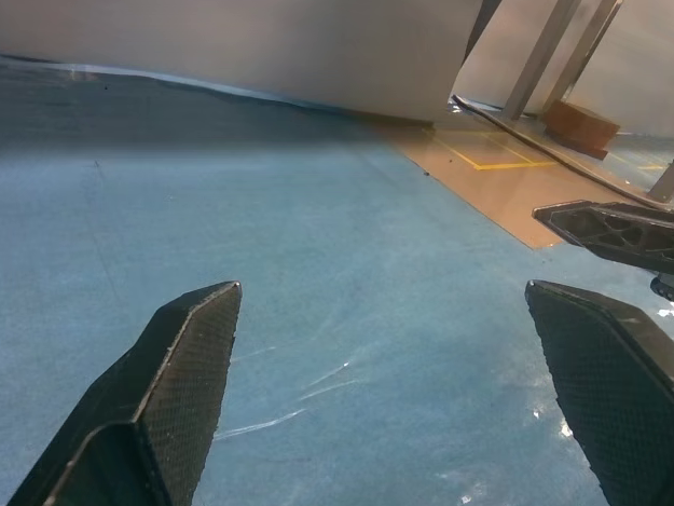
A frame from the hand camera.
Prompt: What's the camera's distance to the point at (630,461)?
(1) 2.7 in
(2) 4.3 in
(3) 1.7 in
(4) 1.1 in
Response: (1) 2.7 in

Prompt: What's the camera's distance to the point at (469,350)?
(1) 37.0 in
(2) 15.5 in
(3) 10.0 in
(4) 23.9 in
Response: (3) 10.0 in

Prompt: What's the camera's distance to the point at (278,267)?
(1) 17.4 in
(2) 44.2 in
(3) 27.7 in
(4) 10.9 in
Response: (4) 10.9 in

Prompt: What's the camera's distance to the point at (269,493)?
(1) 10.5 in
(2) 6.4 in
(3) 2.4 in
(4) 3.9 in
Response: (2) 6.4 in

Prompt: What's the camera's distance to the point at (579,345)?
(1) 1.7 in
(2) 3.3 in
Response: (2) 3.3 in

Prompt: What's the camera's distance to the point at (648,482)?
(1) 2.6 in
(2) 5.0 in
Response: (1) 2.6 in

